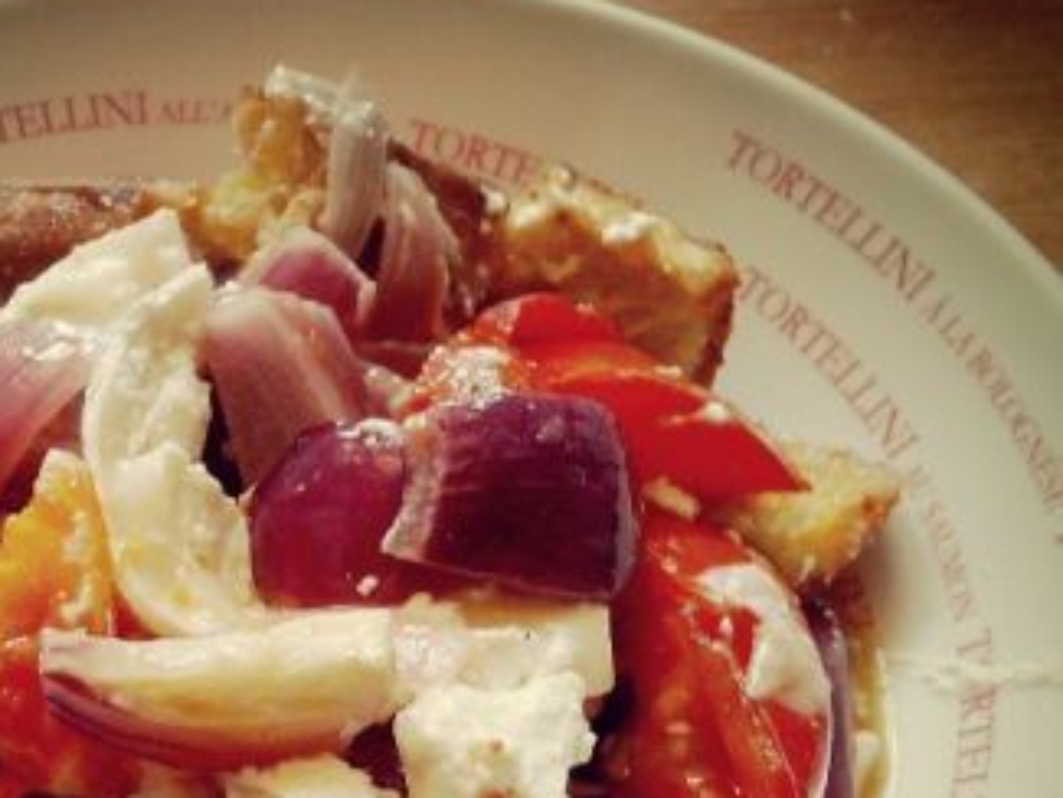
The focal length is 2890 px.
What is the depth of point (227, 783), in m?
0.396
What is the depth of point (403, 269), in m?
0.466
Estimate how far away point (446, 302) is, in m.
0.472
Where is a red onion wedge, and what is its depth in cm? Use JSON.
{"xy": [227, 688], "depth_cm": 39.2}
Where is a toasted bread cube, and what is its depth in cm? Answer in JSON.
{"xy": [34, 230], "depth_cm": 47.7}
